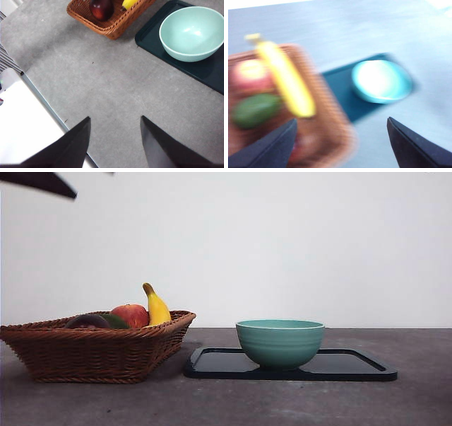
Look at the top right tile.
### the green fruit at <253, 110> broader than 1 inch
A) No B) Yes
B) Yes

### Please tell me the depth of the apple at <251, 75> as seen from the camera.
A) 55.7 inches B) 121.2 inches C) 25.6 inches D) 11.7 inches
D) 11.7 inches

